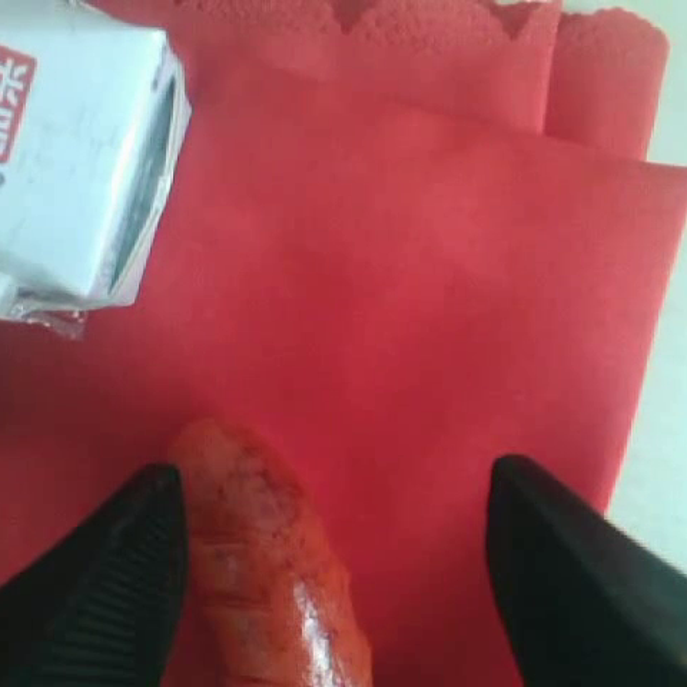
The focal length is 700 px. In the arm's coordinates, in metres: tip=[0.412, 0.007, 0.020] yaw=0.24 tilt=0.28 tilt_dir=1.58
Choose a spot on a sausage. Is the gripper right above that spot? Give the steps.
Sausage: at (269, 580)
Spot straight below the gripper: (322, 463)
Error right in the image ≈ -0.010 m
Error up in the image ≈ -0.016 m
Image right, in the arm's axes = (cos(yaw), sin(yaw)) = (cos(0.24), sin(0.24)) = (0.971, 0.238)
Image up, in the arm's axes = (-sin(yaw), cos(yaw)) = (-0.238, 0.971)
Move = error right × image right + error up × image up = -0.010 × (0.971, 0.238) + (-0.016) × (-0.238, 0.971) = (-0.006, -0.018) m
Goal = tip + move = (0.412, 0.007) + (-0.006, -0.018) = (0.406, -0.011) m
Distance to move = √((-0.006)² + (-0.018)²) = 0.019 m
Lined up (within 0.02 m)? 0.019 < 0.02, so yes
